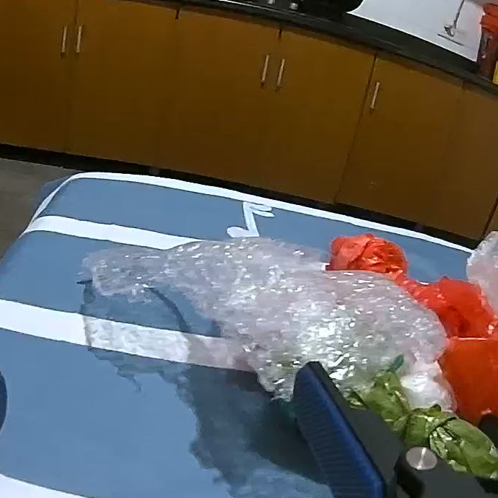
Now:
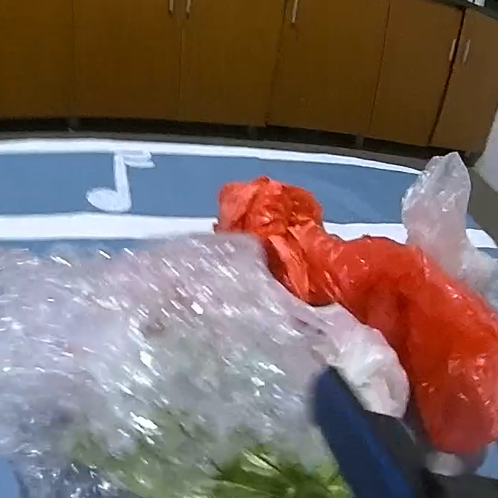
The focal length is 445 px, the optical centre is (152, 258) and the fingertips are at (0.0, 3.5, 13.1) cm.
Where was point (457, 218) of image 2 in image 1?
out of view
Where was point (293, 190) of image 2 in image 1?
[390, 246]
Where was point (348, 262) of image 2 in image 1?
[429, 297]
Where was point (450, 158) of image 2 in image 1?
out of view
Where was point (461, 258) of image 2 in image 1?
out of view
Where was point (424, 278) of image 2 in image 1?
[482, 309]
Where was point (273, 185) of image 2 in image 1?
[377, 239]
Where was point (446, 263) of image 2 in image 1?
[494, 305]
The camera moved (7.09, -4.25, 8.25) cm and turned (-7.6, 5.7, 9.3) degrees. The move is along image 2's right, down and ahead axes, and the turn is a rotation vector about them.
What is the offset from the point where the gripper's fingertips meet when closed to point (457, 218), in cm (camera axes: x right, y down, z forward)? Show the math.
Match in image 1: out of view, so can't triangulate
Depth by eye: about 19.5 cm
Right of the camera: about 16.2 cm
Down from the camera: about -2.1 cm
From the fingertips = (right, down, depth) - fingertips = (16.2, -2.1, 19.5) - (0.0, 3.5, 13.1) = (16.2, -5.6, 6.4) cm
Between the fingers? no
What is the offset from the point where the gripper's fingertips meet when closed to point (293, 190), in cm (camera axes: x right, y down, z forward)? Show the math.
Match in image 1: (390, 246)
Lens distortion: too large to triangulate
Depth by eye: about 25.8 cm
Right of the camera: about 8.6 cm
Down from the camera: about -4.1 cm
From the fingertips = (right, down, depth) - fingertips = (8.6, -4.1, 25.8) - (0.0, 3.5, 13.1) = (8.6, -7.6, 12.7) cm
Between the fingers? no
